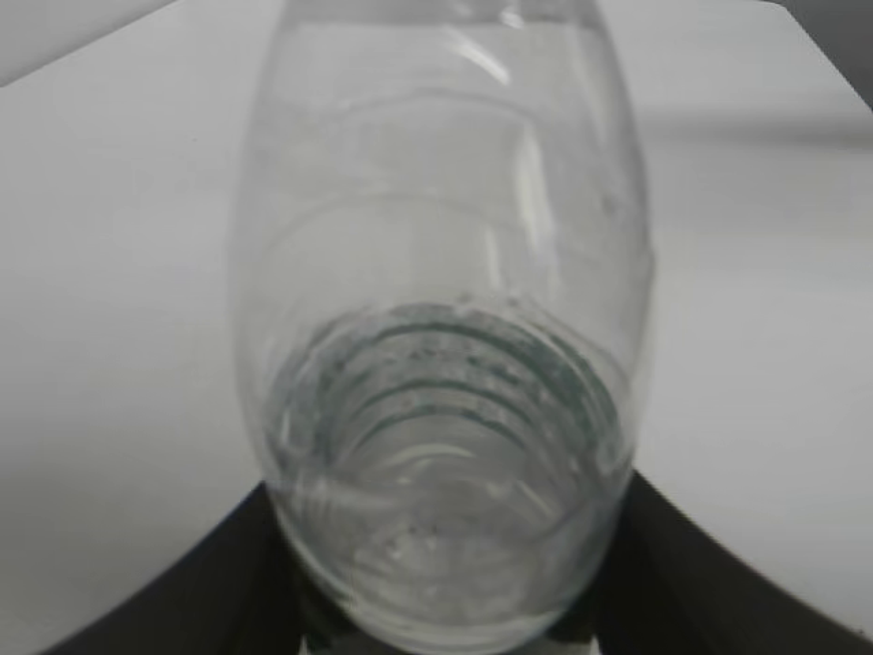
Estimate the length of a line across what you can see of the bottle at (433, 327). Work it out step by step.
Real size ≈ 15.3 cm
Endpoints: (233, 327), (644, 327)
Size in pixels = 644 − 233 = 411 px
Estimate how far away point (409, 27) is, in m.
0.508
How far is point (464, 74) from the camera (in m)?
0.455
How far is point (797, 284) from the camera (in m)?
0.263
